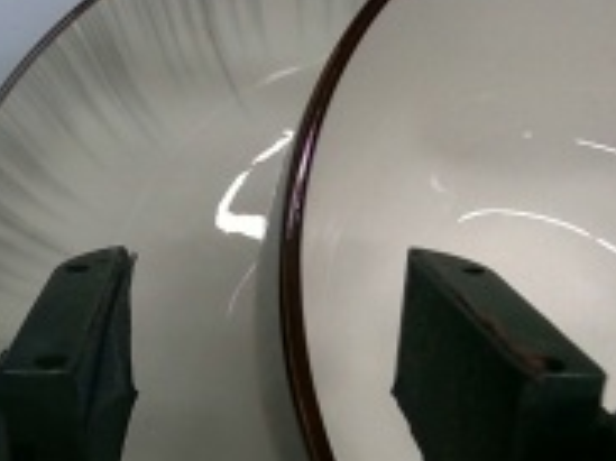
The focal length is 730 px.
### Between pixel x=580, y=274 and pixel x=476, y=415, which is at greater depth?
Pixel x=580, y=274

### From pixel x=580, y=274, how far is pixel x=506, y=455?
13.7 cm

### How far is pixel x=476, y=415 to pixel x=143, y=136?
14.2 cm

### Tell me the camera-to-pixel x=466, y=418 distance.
8.8 cm

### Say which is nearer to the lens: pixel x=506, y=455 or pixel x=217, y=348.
Pixel x=506, y=455

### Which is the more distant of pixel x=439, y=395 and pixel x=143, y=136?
Pixel x=143, y=136

